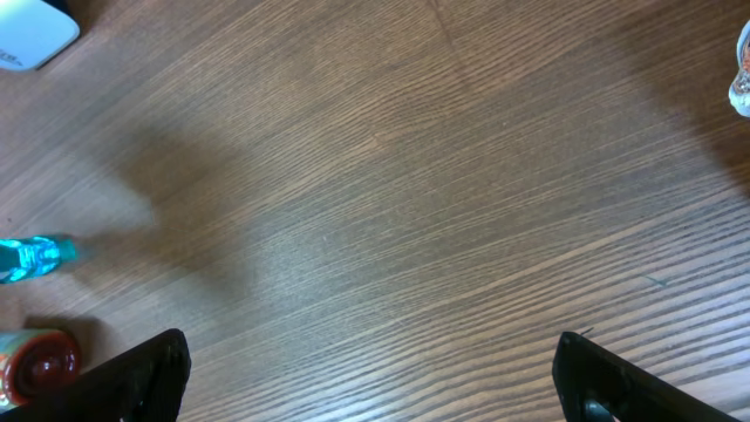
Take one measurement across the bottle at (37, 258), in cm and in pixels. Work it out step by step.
Actual size ≈ 3.7 cm
Opposite edges: (35, 236), (40, 275)
Size in pixels = sqrt((40 - 35)^2 + (275 - 236)^2) = 39 px
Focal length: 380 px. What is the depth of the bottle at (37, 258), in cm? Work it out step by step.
Distance from the camera = focal length * actual size / size in pixels = 380 * 3.7 / 39 = 36.1 cm
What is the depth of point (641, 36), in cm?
23.7
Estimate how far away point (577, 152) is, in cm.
25.0
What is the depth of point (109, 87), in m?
0.341
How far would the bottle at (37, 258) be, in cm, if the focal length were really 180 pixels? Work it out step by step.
Distance from the camera = focal length * actual size / size in pixels = 180 * 3.7 / 39 = 17.1 cm
